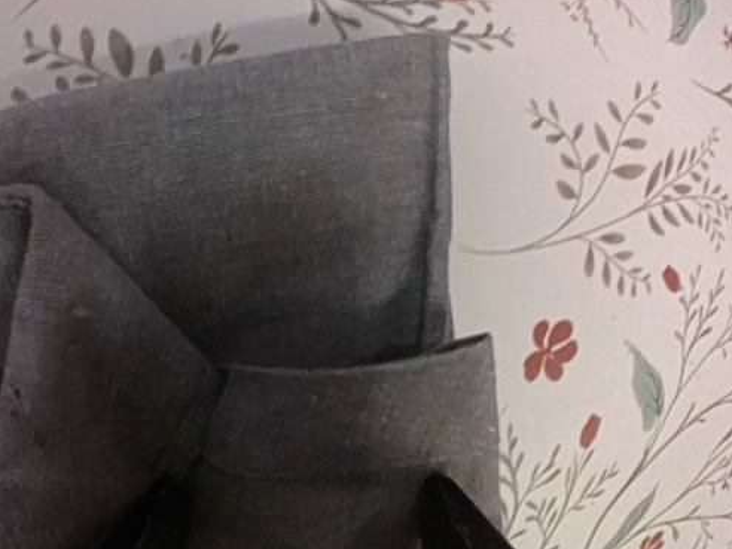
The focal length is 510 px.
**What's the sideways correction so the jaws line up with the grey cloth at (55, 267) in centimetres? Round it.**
left 4 cm

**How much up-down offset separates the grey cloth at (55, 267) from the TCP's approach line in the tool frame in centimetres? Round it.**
up 6 cm

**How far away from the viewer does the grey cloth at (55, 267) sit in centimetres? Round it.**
7 cm

